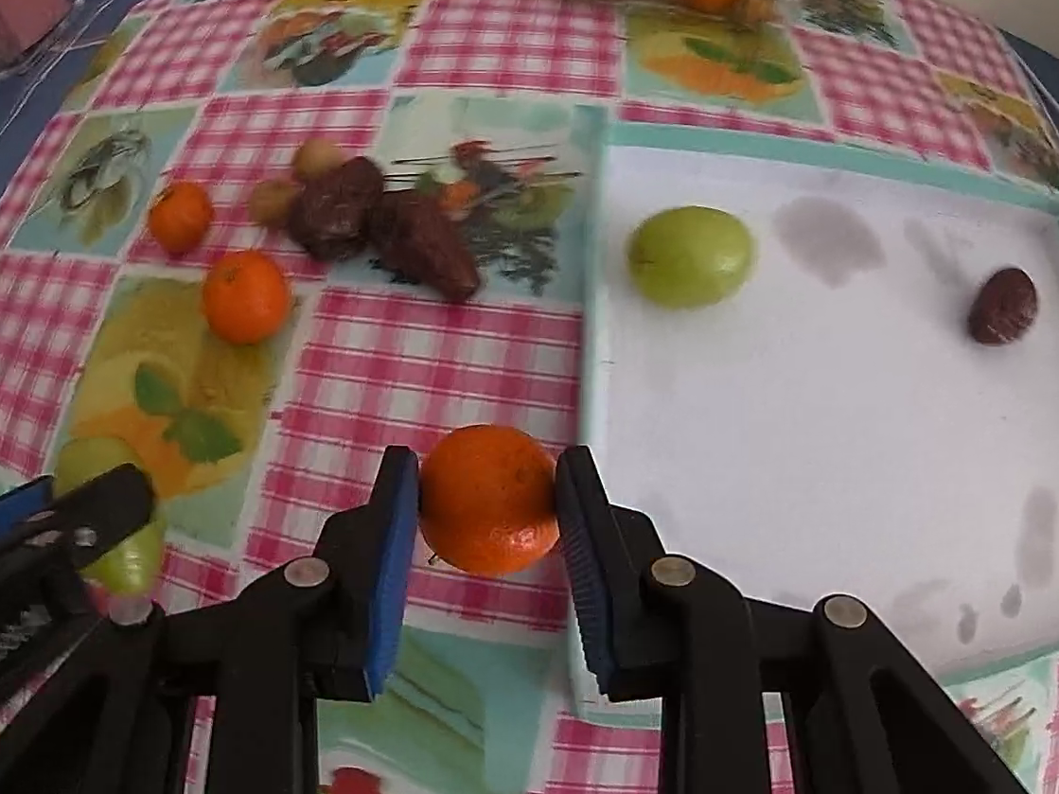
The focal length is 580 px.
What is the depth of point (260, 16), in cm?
35.6
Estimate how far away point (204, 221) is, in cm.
25.4
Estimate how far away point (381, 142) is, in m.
0.284
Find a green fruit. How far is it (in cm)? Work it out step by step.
Location: (685, 255)
Opposite edges: (691, 206), (691, 307)
Apparent span = 307 - 206 = 101 px
Physical span ≈ 3.7 cm
Distance from the camera = focal length × physical span / apparent span = 580 × 3.7 / 101 = 21.2 cm
